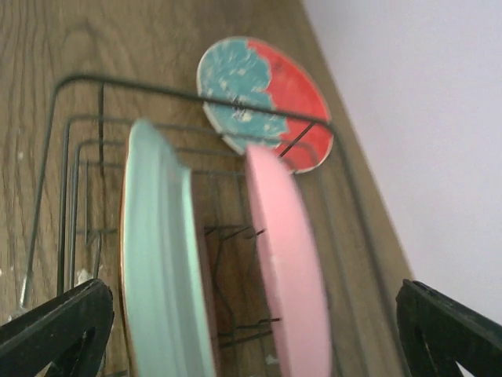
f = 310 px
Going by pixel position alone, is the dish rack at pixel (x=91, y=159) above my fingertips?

Yes

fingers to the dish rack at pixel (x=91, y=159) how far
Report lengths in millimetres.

259 mm

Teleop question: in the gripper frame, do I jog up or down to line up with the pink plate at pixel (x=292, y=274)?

Down

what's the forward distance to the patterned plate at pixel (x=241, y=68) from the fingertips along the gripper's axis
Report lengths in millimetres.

394 mm

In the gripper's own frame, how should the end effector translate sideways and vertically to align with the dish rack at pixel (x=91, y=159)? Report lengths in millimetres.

Left: 157 mm, down: 27 mm

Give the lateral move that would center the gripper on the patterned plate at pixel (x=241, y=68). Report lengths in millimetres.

Left: 19 mm

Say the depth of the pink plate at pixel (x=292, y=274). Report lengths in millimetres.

147 mm

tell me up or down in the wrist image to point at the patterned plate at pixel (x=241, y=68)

Up

